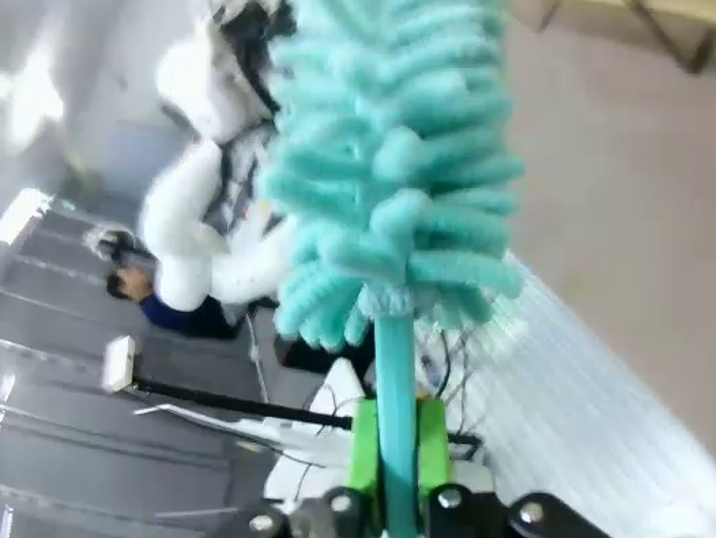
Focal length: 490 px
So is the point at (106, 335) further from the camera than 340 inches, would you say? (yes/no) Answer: No.
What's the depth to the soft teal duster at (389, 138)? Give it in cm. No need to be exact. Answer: 10 centimetres.
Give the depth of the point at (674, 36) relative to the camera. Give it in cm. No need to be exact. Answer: 61 centimetres.
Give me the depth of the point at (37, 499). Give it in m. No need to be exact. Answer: 2.70 metres.
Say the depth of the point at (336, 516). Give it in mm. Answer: 94 millimetres.
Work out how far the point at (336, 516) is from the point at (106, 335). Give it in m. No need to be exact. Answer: 4.64 metres.
